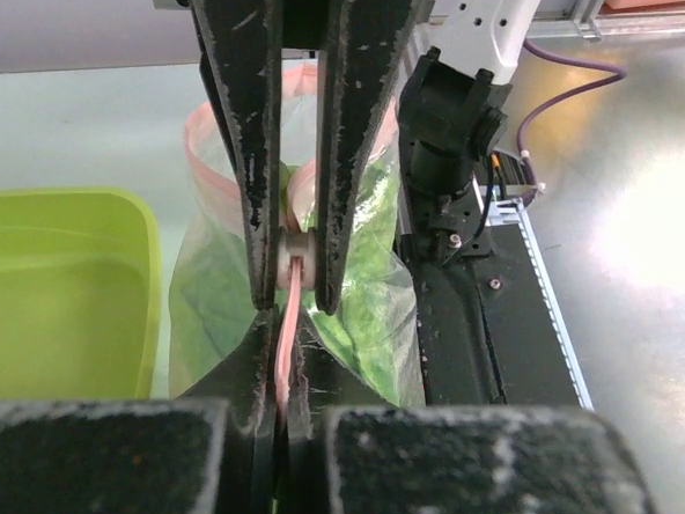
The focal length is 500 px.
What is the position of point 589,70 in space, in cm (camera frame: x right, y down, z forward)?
(31.0, -23.7, 66.1)

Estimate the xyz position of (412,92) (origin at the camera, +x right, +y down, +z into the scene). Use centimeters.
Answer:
(5.8, -14.0, 42.8)

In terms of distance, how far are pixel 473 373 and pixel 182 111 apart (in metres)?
0.447

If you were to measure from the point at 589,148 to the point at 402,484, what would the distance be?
0.628 metres

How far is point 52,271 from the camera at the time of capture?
18.16 inches

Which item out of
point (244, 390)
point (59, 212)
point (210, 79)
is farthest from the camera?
point (59, 212)

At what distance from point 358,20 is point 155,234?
347 mm

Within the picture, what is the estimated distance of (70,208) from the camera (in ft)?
1.412

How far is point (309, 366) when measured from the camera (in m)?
0.097

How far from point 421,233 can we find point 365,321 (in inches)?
12.74

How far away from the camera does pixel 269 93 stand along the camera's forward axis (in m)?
0.097

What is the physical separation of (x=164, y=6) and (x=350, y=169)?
8.2 centimetres

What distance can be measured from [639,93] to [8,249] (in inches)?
28.86

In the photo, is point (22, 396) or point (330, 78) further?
point (22, 396)

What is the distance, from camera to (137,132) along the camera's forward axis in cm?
57.5

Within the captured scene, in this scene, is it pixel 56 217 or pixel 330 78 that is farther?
pixel 56 217

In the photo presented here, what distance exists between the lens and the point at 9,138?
0.563m

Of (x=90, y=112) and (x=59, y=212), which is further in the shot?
(x=90, y=112)

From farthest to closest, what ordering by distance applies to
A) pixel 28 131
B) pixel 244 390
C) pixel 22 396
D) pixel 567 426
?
pixel 28 131 > pixel 22 396 > pixel 244 390 > pixel 567 426

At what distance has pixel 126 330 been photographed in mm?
433

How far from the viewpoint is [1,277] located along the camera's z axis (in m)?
0.455

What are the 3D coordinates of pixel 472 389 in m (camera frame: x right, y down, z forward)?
(0.105, 0.108, 0.420)

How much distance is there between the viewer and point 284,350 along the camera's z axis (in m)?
0.105
